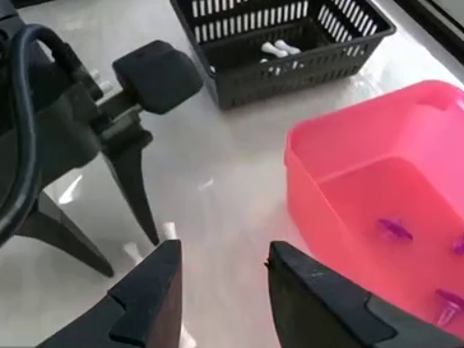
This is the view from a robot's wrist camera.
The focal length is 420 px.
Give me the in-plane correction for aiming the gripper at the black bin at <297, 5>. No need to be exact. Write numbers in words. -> Right nine centimetres, up nine centimetres
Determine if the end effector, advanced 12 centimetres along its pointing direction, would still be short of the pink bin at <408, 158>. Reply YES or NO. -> YES
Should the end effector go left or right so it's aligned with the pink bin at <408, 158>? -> Right
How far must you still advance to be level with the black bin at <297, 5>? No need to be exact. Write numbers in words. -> Thirty-three centimetres
